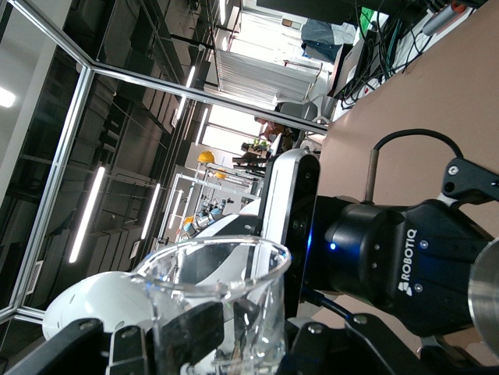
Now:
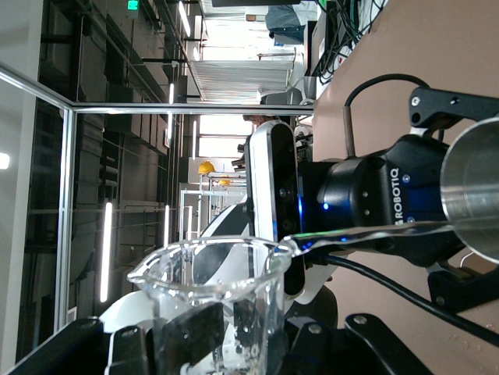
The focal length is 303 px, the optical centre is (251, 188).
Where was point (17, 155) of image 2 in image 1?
[23, 96]
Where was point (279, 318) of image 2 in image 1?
on the gripper
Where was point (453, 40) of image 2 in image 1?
[485, 105]
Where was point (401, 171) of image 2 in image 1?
[419, 235]
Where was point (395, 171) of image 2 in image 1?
[413, 232]
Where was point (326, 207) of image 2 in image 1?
[333, 247]
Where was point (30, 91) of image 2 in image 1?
[53, 37]
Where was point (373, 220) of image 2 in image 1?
[378, 275]
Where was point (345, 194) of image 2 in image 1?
[356, 240]
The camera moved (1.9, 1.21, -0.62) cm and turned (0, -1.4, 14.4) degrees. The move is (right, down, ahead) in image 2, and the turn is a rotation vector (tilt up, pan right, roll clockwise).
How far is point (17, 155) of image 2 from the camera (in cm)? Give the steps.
Match in image 1: (23, 96)
Lens distortion: small
With the camera's turn undone = (23, 96) rotated by (0, 1.4, -14.4) degrees = (19, 155)
Shift in x = 19 − 17 = 2 px, too small to triangulate
Depth by eye ≈ 234.1 cm
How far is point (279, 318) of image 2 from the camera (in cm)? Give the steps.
Match in image 1: it moves with the camera, so can't triangulate
Depth by eye ≈ 11.0 cm
